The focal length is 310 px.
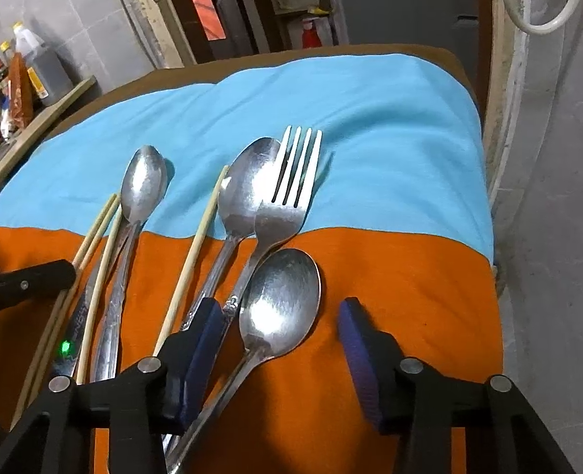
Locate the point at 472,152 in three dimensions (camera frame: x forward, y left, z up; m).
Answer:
(0.164, -0.112, 0.050)

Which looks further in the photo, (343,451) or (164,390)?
(343,451)

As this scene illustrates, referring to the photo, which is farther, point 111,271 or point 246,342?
point 111,271

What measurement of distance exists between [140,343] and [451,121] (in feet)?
0.699

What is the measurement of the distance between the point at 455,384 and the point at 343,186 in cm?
11.4

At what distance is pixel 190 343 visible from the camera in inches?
3.35

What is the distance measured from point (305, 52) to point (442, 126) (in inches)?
6.78

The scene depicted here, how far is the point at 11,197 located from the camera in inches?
9.87

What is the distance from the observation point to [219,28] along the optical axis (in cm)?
107.0

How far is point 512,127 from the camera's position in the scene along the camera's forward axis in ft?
1.825

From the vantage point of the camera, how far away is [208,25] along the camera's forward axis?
3.484 feet

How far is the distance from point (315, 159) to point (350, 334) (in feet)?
0.321

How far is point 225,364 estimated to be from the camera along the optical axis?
0.399 feet

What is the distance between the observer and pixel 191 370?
0.077 m

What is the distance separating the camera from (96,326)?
0.141 m

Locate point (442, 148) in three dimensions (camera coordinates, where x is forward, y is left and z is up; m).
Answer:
(0.161, -0.088, 0.050)
